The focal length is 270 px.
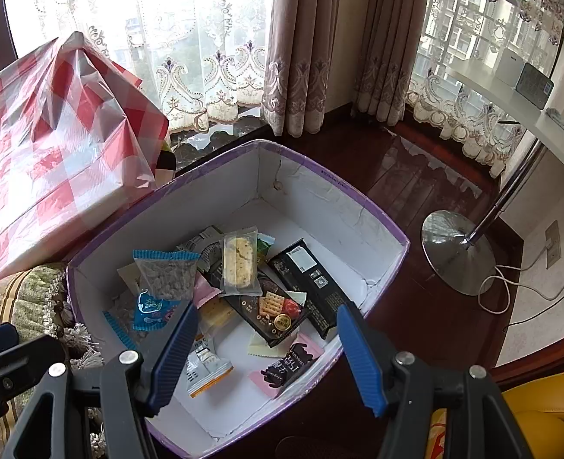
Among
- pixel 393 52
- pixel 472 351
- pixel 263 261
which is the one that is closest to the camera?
pixel 263 261

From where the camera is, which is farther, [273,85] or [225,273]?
[273,85]

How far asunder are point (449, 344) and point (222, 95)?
133.6cm

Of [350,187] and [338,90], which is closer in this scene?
[350,187]

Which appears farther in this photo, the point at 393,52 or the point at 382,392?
the point at 393,52

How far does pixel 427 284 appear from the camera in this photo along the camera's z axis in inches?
35.42

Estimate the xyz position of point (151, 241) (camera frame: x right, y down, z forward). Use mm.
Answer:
(-169, 15, 315)

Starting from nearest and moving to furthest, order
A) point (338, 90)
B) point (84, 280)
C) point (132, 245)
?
point (84, 280) < point (132, 245) < point (338, 90)

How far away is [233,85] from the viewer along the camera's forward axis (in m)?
1.015

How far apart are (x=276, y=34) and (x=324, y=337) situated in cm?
101.6

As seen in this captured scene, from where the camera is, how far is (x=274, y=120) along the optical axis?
1138 mm

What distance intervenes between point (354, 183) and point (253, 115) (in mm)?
611

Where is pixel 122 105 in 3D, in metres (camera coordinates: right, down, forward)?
(-0.281, -0.225, 0.374)

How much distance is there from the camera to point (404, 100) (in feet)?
4.265

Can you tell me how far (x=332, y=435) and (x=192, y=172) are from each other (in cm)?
76.3

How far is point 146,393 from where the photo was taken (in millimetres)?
59

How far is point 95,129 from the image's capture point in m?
0.279

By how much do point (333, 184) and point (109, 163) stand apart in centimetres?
27.3

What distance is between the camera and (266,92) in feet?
3.560

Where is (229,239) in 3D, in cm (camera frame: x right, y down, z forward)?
(-6.6, 1.2, 32.7)

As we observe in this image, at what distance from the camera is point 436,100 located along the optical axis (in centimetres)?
121.5

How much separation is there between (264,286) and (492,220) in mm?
956

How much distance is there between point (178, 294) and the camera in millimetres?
271
